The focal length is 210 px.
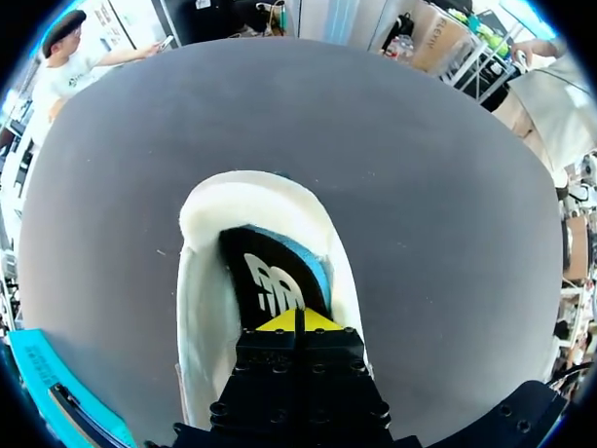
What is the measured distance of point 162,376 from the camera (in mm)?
136

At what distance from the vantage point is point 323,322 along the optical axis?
3.46 inches

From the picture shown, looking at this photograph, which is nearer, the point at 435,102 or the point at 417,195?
the point at 417,195

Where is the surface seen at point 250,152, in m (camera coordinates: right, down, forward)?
(-0.045, -0.068, 0.184)

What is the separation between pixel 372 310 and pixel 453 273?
0.335ft

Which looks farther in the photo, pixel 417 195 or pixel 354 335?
pixel 417 195

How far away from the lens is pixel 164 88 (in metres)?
0.204

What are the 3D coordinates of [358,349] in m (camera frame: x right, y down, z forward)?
(0.024, 0.049, 0.067)

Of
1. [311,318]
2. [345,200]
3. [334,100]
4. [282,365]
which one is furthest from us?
[334,100]

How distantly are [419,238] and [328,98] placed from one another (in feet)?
0.583

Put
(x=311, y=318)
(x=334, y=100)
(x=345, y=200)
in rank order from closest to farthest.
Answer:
(x=311, y=318)
(x=345, y=200)
(x=334, y=100)

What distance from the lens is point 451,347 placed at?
151mm

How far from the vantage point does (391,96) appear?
0.685 ft

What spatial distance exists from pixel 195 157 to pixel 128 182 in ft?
0.314

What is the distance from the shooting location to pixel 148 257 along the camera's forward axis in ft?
0.527

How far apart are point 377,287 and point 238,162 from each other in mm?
169

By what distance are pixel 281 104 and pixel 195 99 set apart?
0.112 m

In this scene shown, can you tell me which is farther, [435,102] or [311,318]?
[435,102]

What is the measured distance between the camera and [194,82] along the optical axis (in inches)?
8.07

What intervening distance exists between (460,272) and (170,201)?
308mm

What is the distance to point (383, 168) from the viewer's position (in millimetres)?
186

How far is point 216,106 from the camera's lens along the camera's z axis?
0.195 m

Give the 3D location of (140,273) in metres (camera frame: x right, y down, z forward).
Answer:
(-0.158, 0.048, 0.157)
